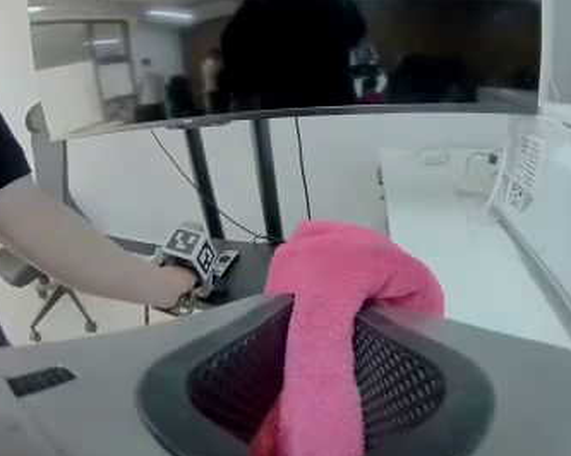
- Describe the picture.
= A pink cloth is draped over a dark mesh-lined part in the foreground, with a person's arm reaching in from the left, a large reflective screen above, and a white surface on the right.
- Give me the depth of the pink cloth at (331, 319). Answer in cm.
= 9.3
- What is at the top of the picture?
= It is a wide, dark screen with reflections on it.
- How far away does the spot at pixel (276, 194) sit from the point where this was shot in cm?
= 69.3
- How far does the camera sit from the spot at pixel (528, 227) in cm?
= 33.8
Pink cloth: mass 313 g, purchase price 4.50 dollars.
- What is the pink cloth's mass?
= The pink cloth's mass is 313 g.
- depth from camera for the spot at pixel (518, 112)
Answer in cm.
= 27.5
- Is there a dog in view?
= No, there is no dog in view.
